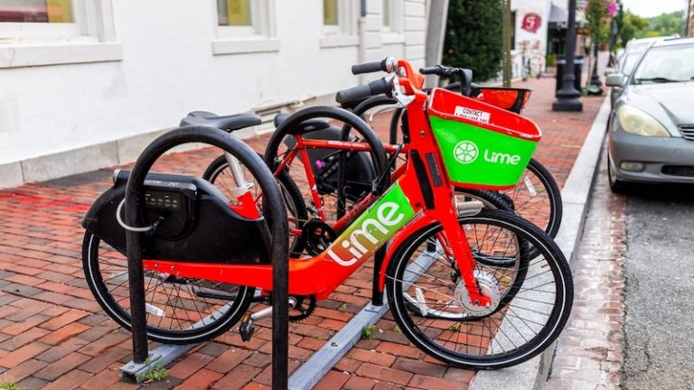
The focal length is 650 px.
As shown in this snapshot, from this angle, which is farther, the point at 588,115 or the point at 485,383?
the point at 588,115

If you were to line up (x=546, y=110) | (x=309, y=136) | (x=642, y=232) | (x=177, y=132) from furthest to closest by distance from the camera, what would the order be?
(x=546, y=110) → (x=642, y=232) → (x=309, y=136) → (x=177, y=132)

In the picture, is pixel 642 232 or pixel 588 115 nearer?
pixel 642 232

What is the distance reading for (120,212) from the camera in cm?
291

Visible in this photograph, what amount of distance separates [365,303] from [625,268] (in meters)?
2.17

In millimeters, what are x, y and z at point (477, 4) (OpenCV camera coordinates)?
(4096, -5995, 20516)

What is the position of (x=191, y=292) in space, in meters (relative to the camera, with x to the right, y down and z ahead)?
(-0.84, 0.53, 3.54)

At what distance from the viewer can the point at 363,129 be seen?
3.51 m

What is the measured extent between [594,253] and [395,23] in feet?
34.5

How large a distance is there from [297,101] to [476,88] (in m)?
7.24

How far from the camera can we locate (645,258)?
16.4ft

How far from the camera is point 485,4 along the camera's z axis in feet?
68.1

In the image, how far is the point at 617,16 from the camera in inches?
1265

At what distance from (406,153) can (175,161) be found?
5444 millimetres

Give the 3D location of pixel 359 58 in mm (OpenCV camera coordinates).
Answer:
(236, -2654, 12680)

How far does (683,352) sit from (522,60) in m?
29.0

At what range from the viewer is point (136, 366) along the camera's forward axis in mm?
2887

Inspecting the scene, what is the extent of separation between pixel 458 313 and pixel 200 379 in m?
1.39

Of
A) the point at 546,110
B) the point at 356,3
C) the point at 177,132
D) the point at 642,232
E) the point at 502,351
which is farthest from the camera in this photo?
the point at 546,110

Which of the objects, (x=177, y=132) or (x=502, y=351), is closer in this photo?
(x=177, y=132)

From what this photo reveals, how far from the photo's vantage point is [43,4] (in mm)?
6785

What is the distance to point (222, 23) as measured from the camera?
9.40 m

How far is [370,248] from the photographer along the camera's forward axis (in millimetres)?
3025
